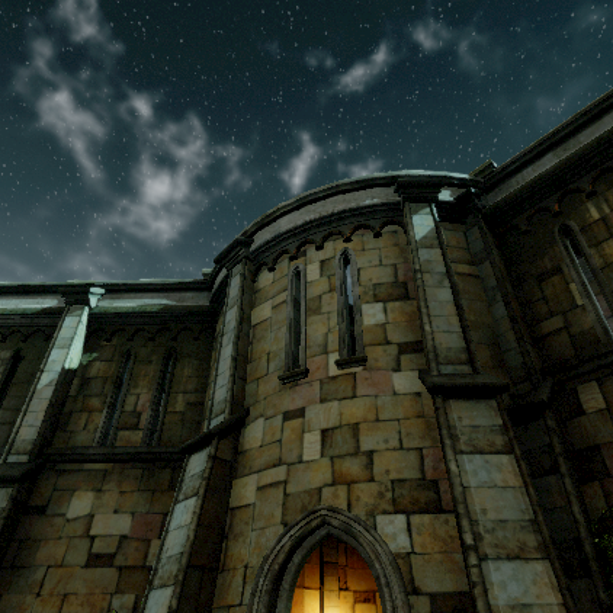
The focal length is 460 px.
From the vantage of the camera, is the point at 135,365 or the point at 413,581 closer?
the point at 413,581

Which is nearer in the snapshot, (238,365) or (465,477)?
(465,477)

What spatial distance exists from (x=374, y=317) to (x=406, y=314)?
0.53m

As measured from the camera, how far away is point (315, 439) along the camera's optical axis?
22.0ft

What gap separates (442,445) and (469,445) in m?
0.56

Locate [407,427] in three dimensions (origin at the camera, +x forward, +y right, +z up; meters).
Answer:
(6.41, 1.41, -1.70)

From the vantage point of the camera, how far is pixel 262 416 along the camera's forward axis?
7.63m

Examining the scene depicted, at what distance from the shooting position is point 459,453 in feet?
18.0

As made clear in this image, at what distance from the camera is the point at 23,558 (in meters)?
8.00

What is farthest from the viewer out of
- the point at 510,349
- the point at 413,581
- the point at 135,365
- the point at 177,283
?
the point at 177,283

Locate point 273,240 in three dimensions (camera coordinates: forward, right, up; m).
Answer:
(9.84, -0.69, 1.37)

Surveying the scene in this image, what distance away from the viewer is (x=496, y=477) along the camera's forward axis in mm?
5259

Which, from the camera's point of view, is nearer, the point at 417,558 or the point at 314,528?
the point at 417,558

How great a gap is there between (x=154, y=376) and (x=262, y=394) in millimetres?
3705

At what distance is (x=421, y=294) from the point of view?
748 centimetres

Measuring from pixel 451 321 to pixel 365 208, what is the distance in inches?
124

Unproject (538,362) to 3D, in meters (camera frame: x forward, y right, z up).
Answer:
(7.08, 3.56, -0.87)

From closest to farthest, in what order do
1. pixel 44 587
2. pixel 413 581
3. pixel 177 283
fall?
1. pixel 413 581
2. pixel 44 587
3. pixel 177 283

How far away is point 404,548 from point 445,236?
5.63m

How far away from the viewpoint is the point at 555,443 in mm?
5763

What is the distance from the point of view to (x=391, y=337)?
24.5ft

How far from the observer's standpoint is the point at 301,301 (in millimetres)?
8635

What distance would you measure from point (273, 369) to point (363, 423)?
2.11m
